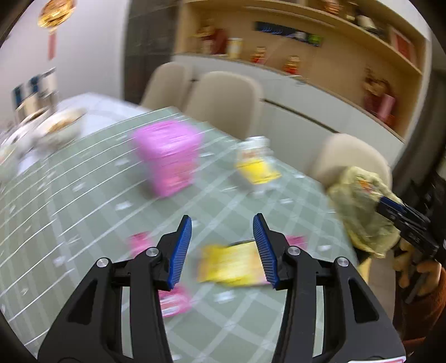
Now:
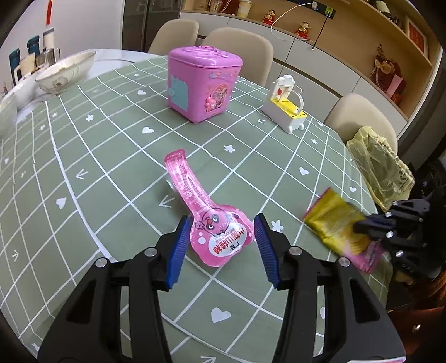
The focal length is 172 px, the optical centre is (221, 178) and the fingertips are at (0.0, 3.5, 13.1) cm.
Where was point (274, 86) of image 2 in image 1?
[240, 151]
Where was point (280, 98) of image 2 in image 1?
[247, 163]
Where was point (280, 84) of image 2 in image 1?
[247, 148]
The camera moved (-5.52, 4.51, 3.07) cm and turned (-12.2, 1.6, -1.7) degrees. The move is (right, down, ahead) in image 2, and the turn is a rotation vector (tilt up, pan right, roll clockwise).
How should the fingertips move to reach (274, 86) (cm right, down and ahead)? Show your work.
Match in image 1: (240, 151)
Lens distortion: too large to triangulate
Estimated depth ≈ 24.3 cm
Right of the camera ≈ 8.6 cm
Down from the camera ≈ -15.0 cm
Offset = (right, down, depth) − fingertips = (8.6, -15.0, 24.3) − (0.0, 3.5, 13.1) = (8.6, -18.5, 11.2) cm
Is that point where the fingertips would close? no
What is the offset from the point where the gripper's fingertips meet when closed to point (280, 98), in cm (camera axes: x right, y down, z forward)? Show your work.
Match in image 1: (247, 163)
Lens distortion: too large to triangulate
Estimated depth ≈ 26.6 cm
Right of the camera ≈ 10.3 cm
Down from the camera ≈ -13.9 cm
Offset = (right, down, depth) − fingertips = (10.3, -13.9, 26.6) − (0.0, 3.5, 13.1) = (10.3, -17.4, 13.5) cm
Is that point where the fingertips would close? no
